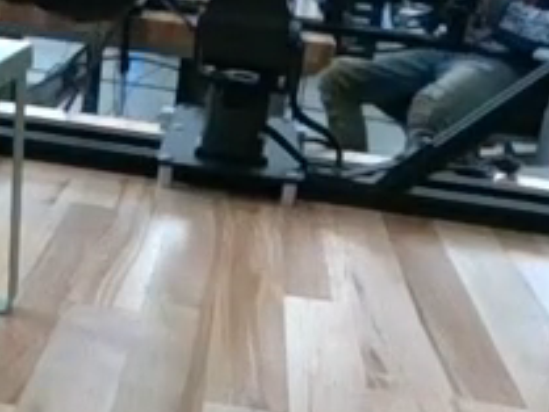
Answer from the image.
Question: From where this photo was taken, how far away is point column 61, row 263? (in centimeters) Round it.
Answer: I'd say 56 centimeters.

Question: Estimate the camera's range to point column 274, row 45. (in centimeters) Round it.
Answer: Roughly 70 centimeters from the viewpoint.

Question: Which is farther away in this picture, point column 48, row 318 or point column 103, row 177?
Answer: Probably point column 103, row 177.

